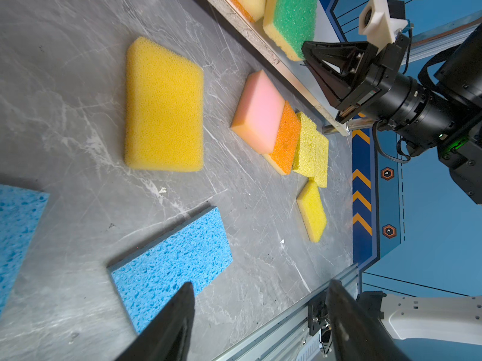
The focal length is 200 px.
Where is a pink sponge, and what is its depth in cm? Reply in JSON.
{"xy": [261, 103], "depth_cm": 30.6}
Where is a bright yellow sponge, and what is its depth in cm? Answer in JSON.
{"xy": [304, 161], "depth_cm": 43.3}
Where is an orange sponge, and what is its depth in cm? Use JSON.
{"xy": [280, 158], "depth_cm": 35.6}
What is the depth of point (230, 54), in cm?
30.2
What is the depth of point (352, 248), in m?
0.73
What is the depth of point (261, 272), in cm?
33.9
